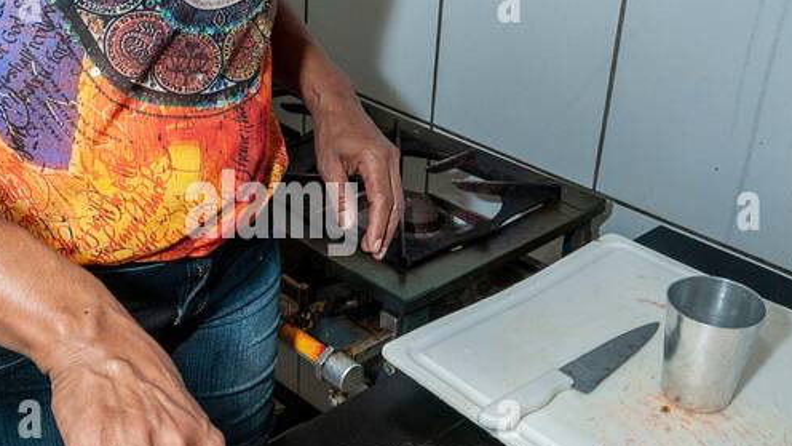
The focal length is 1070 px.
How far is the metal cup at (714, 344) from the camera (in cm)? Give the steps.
Edges: (711, 275), (711, 414)
True size across the line of sight ≈ 12.2 cm
Size in the image = 414 - 275 = 139 px
Distance = focal length * true size / size in the image = 1070 * 12.2 / 139 = 93.9 cm
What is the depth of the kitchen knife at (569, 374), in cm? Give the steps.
Edges: (481, 426), (659, 329)
True size across the line of sight ≈ 18.5 cm
Size in the image = sqrt((659 - 481)^2 + (426 - 329)^2) = 203 px
Distance = focal length * true size / size in the image = 1070 * 18.5 / 203 = 97.5 cm
